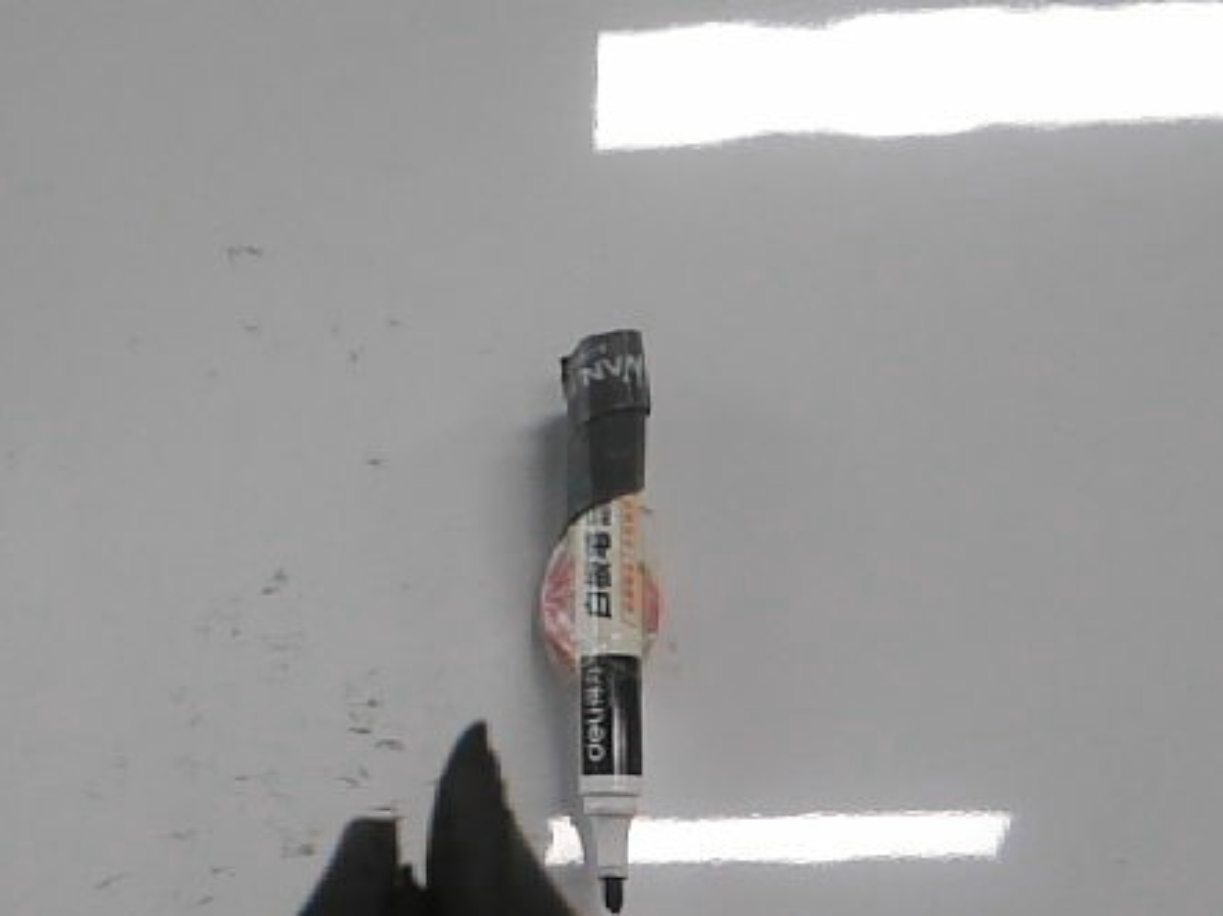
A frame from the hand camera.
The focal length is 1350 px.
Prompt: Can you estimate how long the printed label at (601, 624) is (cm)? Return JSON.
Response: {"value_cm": 3.4}

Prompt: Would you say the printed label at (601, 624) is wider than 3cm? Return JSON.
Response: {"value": false}

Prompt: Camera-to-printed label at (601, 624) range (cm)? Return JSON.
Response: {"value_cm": 31.1}

